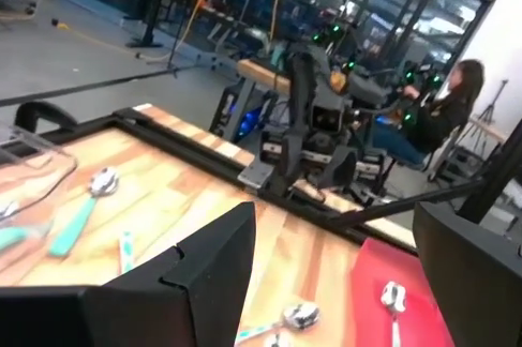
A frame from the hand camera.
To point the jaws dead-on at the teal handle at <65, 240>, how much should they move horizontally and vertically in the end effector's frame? left 296 millimeters; down 178 millimeters
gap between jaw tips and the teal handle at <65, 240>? 429 millimeters
